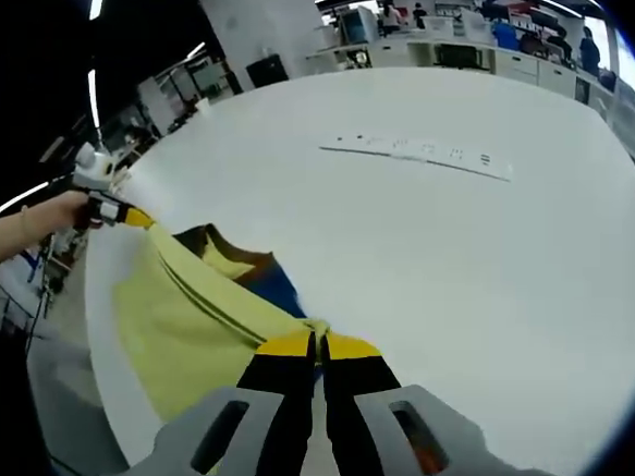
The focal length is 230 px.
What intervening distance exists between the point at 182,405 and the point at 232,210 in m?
0.269

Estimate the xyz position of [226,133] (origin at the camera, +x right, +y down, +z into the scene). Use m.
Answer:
(-0.285, -0.323, 0.625)

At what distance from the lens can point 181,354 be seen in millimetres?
168

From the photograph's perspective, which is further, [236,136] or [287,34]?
[287,34]

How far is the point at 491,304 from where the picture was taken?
13.7 centimetres

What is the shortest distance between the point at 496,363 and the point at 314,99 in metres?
0.673

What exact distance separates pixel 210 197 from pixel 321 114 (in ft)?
0.978

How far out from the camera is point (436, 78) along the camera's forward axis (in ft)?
1.538

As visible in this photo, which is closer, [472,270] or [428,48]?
[472,270]

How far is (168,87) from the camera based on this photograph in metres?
4.022

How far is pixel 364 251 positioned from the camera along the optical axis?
212mm

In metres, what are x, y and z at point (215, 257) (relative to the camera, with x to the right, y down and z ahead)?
(-0.124, 0.024, 0.261)

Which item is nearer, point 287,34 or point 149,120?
point 287,34

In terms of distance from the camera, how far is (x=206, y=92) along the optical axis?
14.577 ft

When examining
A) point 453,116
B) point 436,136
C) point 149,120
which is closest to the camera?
point 436,136

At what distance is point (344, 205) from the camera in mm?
259

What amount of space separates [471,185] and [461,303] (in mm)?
143

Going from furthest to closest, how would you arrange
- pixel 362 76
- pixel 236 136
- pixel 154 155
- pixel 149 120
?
1. pixel 149 120
2. pixel 154 155
3. pixel 362 76
4. pixel 236 136

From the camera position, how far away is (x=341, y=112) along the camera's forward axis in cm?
44.3

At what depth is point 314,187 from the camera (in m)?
0.298

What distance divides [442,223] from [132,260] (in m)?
0.512

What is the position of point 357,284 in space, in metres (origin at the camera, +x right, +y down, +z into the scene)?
(0.034, 0.040, 0.192)

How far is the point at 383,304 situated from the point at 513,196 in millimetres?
192
